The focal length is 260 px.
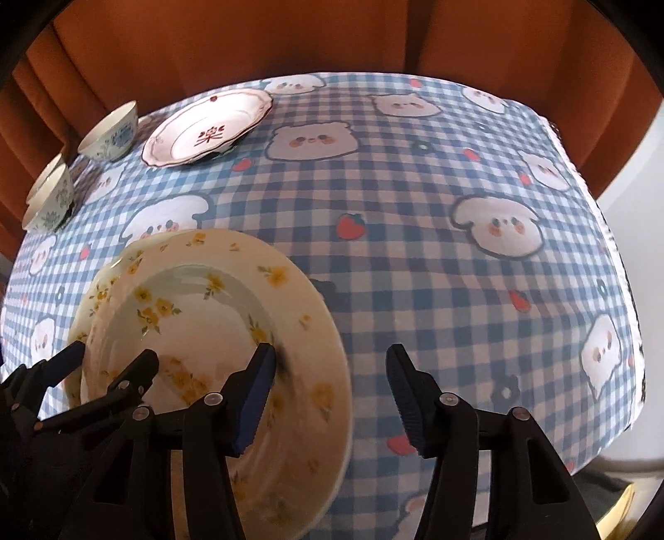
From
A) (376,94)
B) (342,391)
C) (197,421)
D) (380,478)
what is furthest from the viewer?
(376,94)

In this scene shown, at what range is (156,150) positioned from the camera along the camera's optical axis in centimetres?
22.8

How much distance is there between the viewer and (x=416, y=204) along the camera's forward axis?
20.8cm

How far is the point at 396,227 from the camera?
197 millimetres

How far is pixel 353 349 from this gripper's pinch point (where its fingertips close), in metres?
0.036

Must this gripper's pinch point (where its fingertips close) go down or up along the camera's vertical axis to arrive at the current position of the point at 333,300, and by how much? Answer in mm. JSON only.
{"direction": "up", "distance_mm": 26}

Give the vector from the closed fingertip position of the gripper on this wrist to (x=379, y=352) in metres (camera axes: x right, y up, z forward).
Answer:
(0.031, -0.007, 0.031)

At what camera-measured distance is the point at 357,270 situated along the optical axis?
183 millimetres

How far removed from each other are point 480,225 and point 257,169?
221 millimetres

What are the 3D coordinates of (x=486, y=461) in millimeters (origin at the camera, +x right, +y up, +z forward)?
(112, -126, 124)

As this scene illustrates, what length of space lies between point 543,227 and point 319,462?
29.3 cm

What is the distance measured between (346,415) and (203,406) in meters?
0.056

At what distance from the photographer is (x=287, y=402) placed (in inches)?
4.17

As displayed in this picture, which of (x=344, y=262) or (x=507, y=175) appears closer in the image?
(x=344, y=262)

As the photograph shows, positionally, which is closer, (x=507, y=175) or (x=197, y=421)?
(x=197, y=421)

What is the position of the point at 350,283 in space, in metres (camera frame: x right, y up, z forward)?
(0.014, 0.001, 0.179)

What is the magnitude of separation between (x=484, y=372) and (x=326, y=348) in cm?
12.3

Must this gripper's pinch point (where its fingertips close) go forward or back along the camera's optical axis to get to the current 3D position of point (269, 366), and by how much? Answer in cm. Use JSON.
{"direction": "back", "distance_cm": 2.6}

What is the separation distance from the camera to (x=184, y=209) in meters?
0.214

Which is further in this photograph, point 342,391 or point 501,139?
point 501,139

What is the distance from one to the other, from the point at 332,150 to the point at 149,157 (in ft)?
0.701

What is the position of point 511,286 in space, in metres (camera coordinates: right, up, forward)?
(0.151, -0.002, 0.174)

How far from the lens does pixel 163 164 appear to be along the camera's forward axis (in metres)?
0.200

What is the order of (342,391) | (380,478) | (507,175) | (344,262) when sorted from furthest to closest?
(507,175) > (344,262) > (380,478) > (342,391)

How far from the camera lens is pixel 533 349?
0.498 ft

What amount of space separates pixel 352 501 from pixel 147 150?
39.9cm

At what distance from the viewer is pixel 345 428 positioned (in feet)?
0.300
